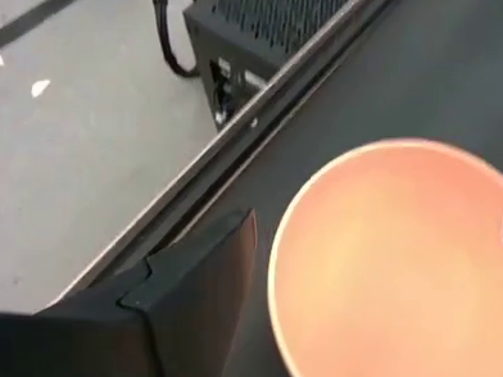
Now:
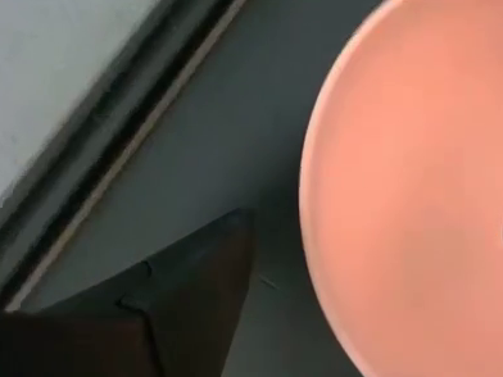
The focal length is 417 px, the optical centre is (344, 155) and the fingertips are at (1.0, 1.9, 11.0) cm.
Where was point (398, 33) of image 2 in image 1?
[338, 185]
